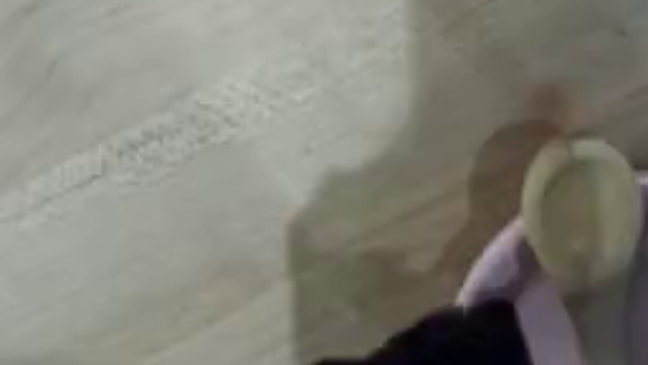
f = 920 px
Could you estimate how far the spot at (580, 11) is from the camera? About 19.2 cm.
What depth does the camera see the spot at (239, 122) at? The spot at (239, 122) sits about 19.4 cm away.
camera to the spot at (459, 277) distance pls 21.0 cm.
